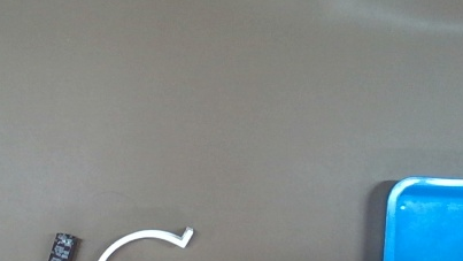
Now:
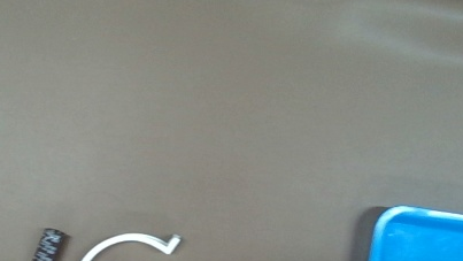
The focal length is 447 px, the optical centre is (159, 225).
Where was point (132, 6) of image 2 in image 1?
[124, 3]
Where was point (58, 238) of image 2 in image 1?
[70, 242]
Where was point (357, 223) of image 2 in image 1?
[369, 199]
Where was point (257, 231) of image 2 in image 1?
[270, 217]
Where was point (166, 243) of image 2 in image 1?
[179, 237]
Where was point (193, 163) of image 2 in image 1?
[199, 154]
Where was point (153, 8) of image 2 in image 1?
[145, 3]
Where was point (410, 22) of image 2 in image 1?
out of view
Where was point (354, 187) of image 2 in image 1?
[362, 164]
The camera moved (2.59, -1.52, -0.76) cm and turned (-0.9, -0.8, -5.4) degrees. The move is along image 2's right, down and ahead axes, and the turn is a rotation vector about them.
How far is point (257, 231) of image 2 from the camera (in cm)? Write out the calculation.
Same point in image 1: (270, 217)
Lens distortion: small
With the camera's turn undone = (270, 217) rotated by (0.9, 0.8, 5.4) degrees = (277, 221)
Shift in x = 277 - 257 = 20 px
Pixels from centre = 277 - 159 = 118 px
Depth = (focal length · move right - pixels from centre · move ahead) / shift = (447 · 2.59 - 118 · (-0.76)) / 20 = (1157.73 - (-89.68)) / 20 = 1247.41 / 20 = 62.4 cm
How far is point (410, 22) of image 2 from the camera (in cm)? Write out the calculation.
Same point in image 1: out of view, so can't triangulate
Estimated depth ≈ 61.0 cm
